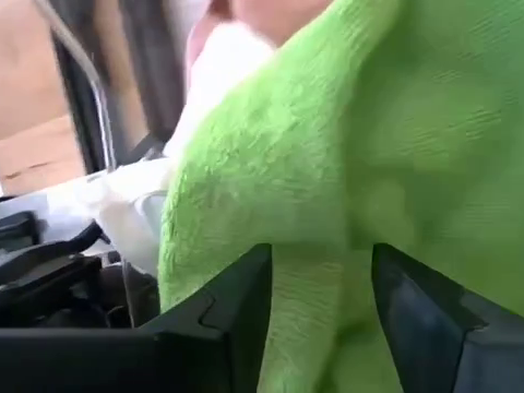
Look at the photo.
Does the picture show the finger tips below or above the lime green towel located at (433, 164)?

below

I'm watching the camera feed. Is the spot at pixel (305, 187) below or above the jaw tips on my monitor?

above

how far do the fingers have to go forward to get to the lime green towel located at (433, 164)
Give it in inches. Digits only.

0.7

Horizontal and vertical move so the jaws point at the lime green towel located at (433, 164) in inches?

right: 1.4 and up: 1.0

